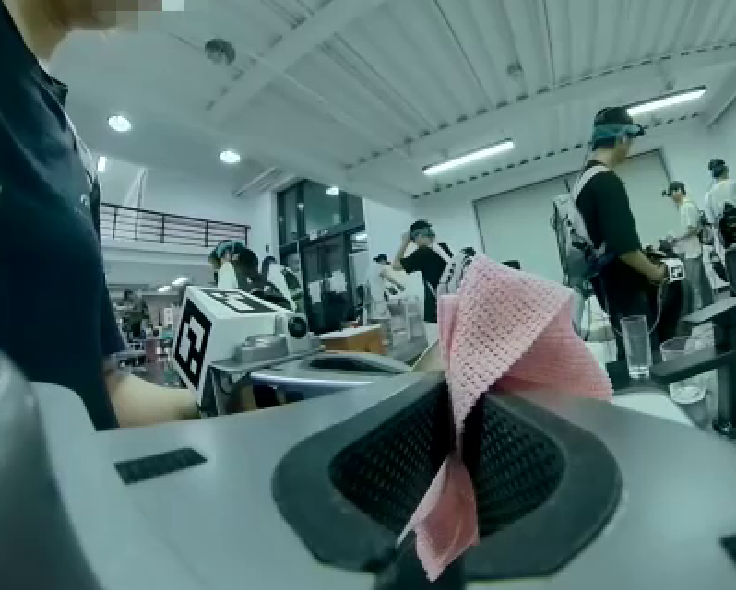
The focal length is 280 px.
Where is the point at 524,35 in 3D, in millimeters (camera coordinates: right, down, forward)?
(1137, -2074, 1360)

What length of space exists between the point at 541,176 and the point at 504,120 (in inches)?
69.09

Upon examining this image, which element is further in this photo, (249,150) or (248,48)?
(249,150)

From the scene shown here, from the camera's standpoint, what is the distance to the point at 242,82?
73.77 inches

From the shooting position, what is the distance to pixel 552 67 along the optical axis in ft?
5.414

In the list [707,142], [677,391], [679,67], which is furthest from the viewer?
[707,142]

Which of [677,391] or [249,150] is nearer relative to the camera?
[677,391]

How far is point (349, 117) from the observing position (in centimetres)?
255.9

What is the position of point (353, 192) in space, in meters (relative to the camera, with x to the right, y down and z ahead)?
(-0.263, -1.479, 3.973)

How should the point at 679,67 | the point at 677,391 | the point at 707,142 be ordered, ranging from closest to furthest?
the point at 677,391 → the point at 679,67 → the point at 707,142

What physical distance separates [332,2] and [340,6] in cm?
6.8

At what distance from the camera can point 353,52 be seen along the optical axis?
1722 millimetres

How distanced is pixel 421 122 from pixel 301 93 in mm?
1368

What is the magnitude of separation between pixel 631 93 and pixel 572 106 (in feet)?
2.745

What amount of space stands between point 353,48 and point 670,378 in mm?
2554

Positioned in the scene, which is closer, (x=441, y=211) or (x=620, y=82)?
(x=620, y=82)

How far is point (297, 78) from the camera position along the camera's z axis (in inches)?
78.49

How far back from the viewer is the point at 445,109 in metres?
2.482

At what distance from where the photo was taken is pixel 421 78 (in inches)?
79.36

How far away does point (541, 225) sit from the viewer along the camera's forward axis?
3795 millimetres

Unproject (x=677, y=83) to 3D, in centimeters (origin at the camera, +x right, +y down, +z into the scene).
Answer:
(357.3, -241.1, 129.7)

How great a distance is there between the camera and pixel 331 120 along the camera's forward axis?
104.66 inches

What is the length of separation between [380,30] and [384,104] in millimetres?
917
